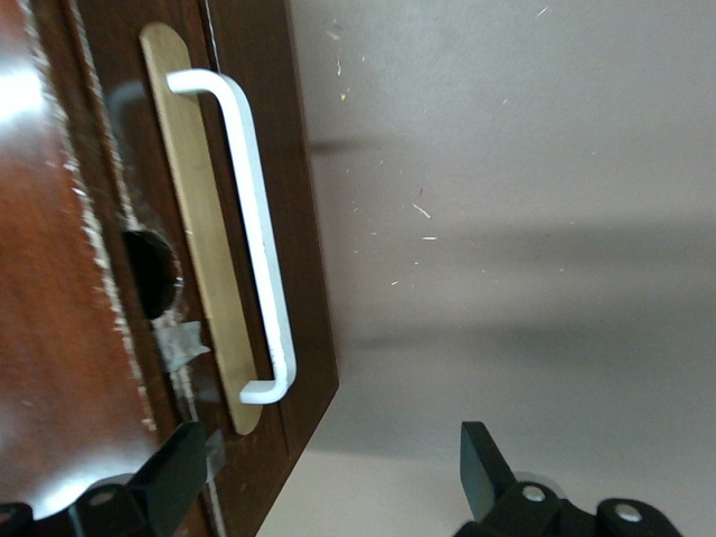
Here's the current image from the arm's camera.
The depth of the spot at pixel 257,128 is 10.4 in.
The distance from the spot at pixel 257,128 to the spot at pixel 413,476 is 13.4 in.
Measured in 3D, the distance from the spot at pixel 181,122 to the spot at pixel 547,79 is 9.2 in.
